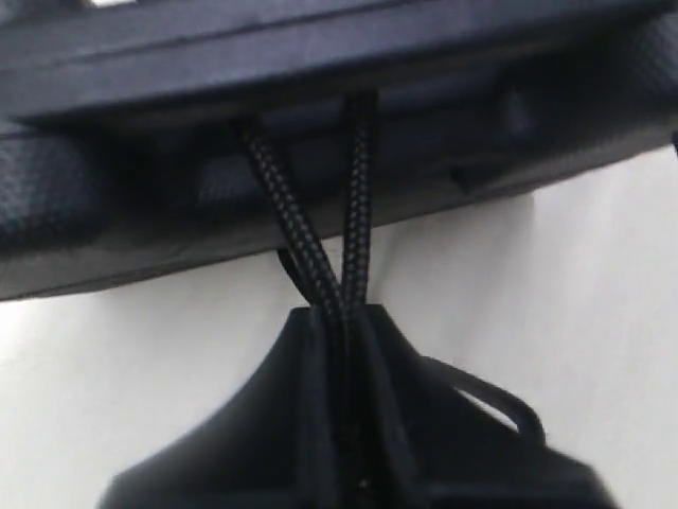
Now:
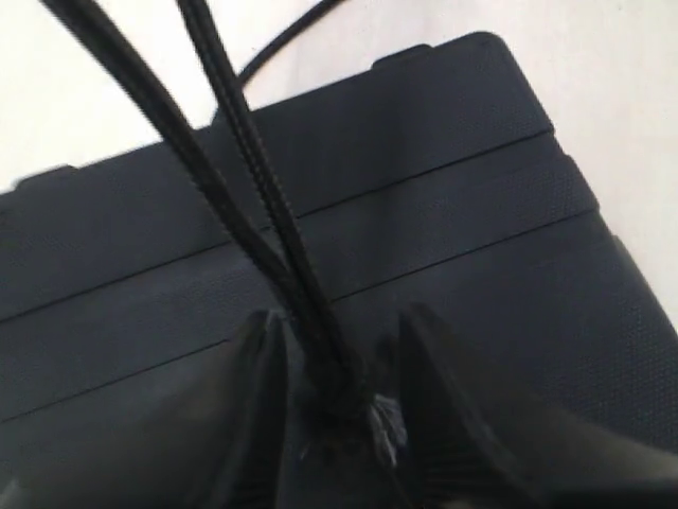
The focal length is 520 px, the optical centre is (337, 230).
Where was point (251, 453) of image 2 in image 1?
on the gripper
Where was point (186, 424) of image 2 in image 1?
on the gripper
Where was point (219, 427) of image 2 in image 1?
on the gripper
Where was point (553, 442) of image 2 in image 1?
on the gripper
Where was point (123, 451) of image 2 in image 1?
on the gripper
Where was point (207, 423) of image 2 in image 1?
on the gripper
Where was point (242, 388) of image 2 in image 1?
on the gripper
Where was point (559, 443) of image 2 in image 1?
on the gripper
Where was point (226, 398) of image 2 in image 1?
on the gripper
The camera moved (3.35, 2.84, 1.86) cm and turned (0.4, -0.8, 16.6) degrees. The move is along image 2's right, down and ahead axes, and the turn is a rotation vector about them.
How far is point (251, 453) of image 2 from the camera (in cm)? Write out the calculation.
Same point in image 1: it moves with the camera, so can't triangulate
Depth ≈ 9.2 cm
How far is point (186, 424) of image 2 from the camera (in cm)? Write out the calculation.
Same point in image 1: it moves with the camera, so can't triangulate
Depth ≈ 7.1 cm
